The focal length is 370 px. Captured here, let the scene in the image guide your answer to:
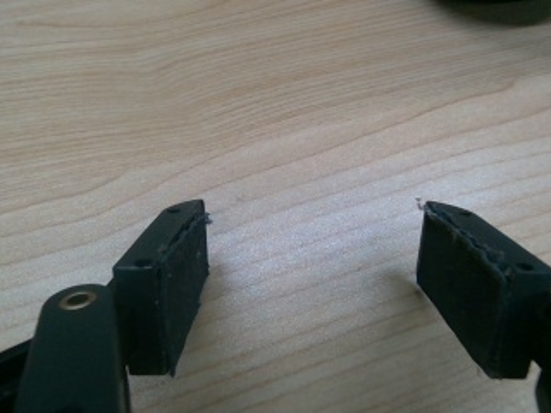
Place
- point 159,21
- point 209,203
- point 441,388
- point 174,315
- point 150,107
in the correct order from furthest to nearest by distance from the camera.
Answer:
point 159,21 → point 150,107 → point 209,203 → point 441,388 → point 174,315

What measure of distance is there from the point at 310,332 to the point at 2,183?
0.111m

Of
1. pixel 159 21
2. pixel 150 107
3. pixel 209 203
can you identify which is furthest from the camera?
pixel 159 21

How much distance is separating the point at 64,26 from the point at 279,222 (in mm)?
135

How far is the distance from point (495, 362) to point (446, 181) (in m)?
0.073

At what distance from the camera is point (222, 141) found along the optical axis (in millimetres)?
134

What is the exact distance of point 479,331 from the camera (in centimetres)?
6.9

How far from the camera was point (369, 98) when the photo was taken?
5.74 inches

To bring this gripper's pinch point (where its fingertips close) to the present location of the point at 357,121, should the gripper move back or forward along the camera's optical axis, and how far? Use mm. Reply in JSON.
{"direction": "forward", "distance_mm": 28}

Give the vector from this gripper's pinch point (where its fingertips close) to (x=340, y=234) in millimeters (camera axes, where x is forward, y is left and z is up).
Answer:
(4, -10, -3)

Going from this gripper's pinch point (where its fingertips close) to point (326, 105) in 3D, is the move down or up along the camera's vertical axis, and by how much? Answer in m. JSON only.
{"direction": "up", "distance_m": 0.045}

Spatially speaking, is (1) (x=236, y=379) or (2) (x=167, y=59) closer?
(1) (x=236, y=379)

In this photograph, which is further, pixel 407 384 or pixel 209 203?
pixel 209 203

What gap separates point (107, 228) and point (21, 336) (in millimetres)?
36

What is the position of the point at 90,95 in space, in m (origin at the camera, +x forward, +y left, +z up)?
(0.143, 0.071, 0.043)

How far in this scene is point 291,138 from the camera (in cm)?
13.5

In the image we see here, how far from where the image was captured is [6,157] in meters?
0.128

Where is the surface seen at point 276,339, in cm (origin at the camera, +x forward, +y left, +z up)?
(10.0, 0.0, -3.6)

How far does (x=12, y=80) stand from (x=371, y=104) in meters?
0.141

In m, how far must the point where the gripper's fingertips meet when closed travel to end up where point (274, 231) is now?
0.011

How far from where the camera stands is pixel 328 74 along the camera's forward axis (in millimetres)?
152

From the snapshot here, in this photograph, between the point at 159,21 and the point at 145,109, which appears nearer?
the point at 145,109

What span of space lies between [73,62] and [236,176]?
0.089m

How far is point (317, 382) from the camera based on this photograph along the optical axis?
0.310 feet

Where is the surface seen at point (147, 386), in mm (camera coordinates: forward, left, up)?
(93, 32, -46)

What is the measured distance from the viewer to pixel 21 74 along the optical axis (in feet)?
0.486

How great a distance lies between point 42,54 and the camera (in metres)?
0.155
